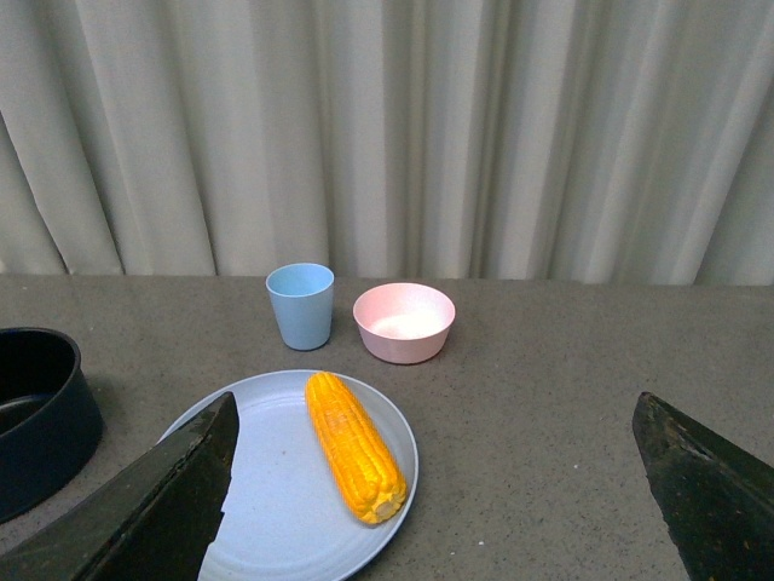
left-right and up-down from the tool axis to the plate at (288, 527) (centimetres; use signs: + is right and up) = (-8.6, -27.2)
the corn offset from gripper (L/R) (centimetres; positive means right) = -2.2
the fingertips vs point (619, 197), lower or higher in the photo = lower
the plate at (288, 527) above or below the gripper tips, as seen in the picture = below
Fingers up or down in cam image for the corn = down
